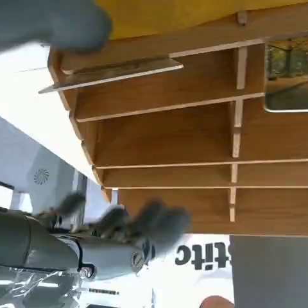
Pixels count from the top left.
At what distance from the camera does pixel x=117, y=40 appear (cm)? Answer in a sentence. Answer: As far as I can tell, pixel x=117, y=40 is 15.3 centimetres from the camera.
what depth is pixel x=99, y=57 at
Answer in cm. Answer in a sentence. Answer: From where the picture was taken, pixel x=99, y=57 is about 15.1 centimetres away.
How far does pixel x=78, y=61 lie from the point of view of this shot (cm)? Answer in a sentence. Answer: Relative to the camera, pixel x=78, y=61 sits at a depth of 15.3 centimetres.
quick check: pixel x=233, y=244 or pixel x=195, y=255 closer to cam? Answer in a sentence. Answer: In the comparison between pixel x=233, y=244 and pixel x=195, y=255, the closer to the camera is pixel x=233, y=244.
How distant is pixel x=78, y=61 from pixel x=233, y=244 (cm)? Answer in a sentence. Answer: Pixel x=78, y=61 lies at a distance from pixel x=233, y=244 of about 32.4 centimetres.
